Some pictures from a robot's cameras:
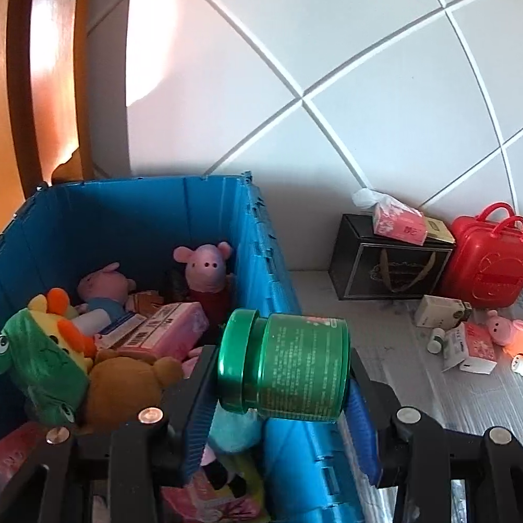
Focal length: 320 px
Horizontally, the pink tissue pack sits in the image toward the left.
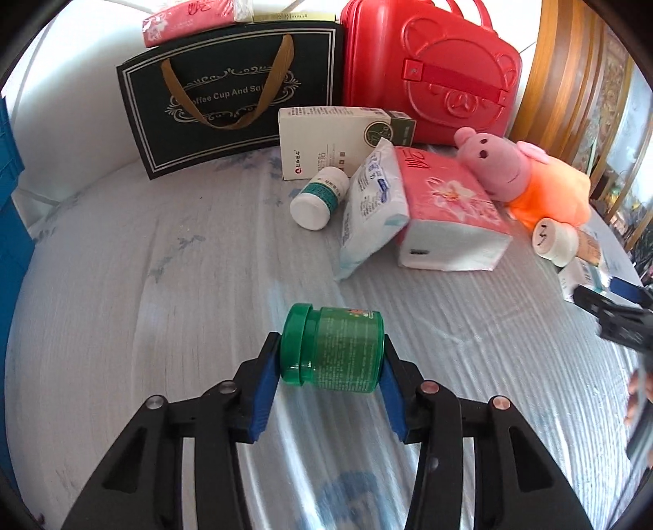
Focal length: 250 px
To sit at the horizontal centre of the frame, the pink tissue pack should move left.
